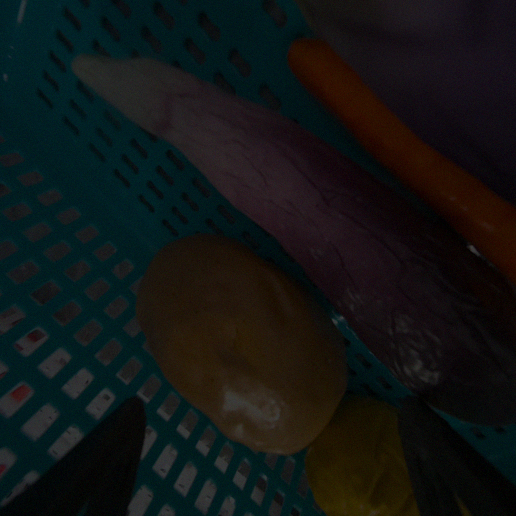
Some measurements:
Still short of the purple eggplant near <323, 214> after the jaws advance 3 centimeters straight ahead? no
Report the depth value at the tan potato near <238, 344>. approximately 9.1 centimeters
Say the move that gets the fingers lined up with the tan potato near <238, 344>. left: 0.9 centimeters, up: 2.1 centimeters
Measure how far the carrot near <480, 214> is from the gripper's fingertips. approximately 8.3 centimeters
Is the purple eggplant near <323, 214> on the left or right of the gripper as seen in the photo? right
